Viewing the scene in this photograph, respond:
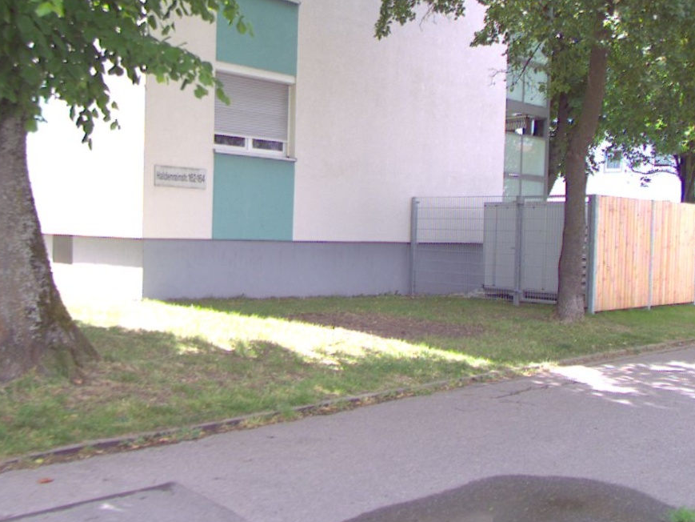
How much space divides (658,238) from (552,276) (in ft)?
6.36

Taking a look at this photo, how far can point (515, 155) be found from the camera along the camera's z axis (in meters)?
19.3

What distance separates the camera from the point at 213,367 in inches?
283

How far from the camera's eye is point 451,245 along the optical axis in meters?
17.4

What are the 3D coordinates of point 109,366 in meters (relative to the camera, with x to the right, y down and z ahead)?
(-1.99, 0.85, 6.46)

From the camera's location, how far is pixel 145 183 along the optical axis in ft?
38.1

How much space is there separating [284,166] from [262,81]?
144cm

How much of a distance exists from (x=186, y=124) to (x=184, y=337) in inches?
185

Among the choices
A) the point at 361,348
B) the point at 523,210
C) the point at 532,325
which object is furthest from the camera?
the point at 523,210

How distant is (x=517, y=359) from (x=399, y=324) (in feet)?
7.41

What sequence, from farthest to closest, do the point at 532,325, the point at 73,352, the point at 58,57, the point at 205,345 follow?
the point at 532,325
the point at 205,345
the point at 73,352
the point at 58,57

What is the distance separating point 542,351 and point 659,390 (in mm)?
1692

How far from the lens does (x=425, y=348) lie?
29.6 ft

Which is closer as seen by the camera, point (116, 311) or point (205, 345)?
point (205, 345)

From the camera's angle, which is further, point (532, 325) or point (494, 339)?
point (532, 325)

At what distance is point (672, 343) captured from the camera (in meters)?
11.3

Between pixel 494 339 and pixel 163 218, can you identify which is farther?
pixel 163 218

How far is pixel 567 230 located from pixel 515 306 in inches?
69.1

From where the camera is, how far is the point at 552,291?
50.5 ft

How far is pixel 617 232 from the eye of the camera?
14082mm

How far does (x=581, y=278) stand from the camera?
12.5 meters

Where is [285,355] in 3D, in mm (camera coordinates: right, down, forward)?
(-649, 928, 8058)

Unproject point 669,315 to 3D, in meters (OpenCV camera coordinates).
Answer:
(5.25, 0.85, 14.02)
